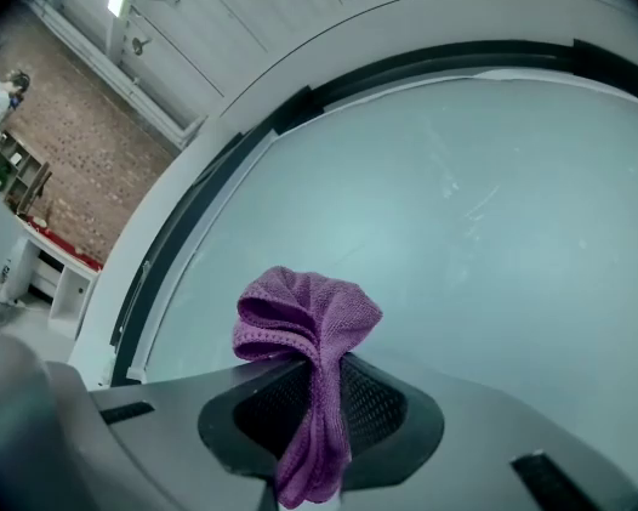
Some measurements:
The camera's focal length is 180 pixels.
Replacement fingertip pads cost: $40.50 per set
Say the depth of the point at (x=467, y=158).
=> About 211 millimeters
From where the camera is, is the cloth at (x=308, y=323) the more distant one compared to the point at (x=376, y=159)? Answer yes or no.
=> No
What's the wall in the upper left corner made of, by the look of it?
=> It has a brick pattern in reddish-brown tones.
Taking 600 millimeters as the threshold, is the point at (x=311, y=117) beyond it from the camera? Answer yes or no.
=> Yes
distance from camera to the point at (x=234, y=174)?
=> About 747 millimeters
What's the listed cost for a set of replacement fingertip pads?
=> $40.50 per set
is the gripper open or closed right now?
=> Closed on a cloth
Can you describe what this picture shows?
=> A wrist-camera view of a gripper with dark textured fingertips holding a bunched-up purple cloth over a pale, smooth surface, with a brick wall in the background at the upper left.
